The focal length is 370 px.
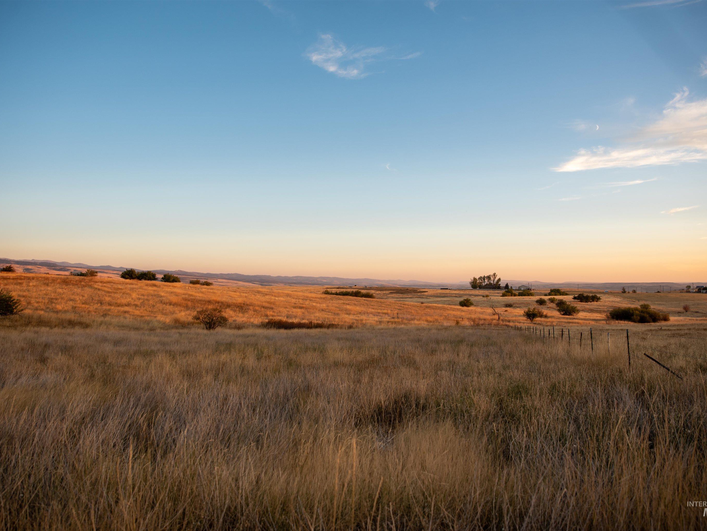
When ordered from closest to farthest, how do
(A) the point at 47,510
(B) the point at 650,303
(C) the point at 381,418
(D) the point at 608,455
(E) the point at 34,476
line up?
(A) the point at 47,510 → (E) the point at 34,476 → (D) the point at 608,455 → (C) the point at 381,418 → (B) the point at 650,303

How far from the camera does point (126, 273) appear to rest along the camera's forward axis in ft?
220

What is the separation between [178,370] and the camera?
27.3 ft

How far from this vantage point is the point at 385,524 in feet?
7.73

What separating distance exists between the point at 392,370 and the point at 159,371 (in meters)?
5.16

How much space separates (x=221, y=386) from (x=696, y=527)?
258 inches

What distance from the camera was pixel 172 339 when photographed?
56.1ft

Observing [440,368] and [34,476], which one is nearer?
[34,476]

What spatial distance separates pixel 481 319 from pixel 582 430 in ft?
139

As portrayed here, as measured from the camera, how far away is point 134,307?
34267 mm

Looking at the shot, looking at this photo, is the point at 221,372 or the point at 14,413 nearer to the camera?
the point at 14,413

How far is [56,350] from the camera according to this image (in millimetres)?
10751

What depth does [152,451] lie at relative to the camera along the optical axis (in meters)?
3.88

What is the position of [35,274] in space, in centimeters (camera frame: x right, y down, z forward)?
(-4057, 122, 4711)

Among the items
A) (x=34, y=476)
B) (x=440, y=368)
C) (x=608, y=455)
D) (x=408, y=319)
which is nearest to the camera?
(x=34, y=476)

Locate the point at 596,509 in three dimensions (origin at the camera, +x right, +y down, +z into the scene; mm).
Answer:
(1694, 1701, 2618)

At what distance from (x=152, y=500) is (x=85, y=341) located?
14149mm

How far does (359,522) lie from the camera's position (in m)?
2.63

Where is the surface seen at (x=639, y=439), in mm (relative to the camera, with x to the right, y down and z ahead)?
(2942, 1803, 3882)

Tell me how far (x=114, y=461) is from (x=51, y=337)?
1553 centimetres

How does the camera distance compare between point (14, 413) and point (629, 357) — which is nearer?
point (14, 413)

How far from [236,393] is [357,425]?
7.00 ft

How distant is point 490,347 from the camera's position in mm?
14673
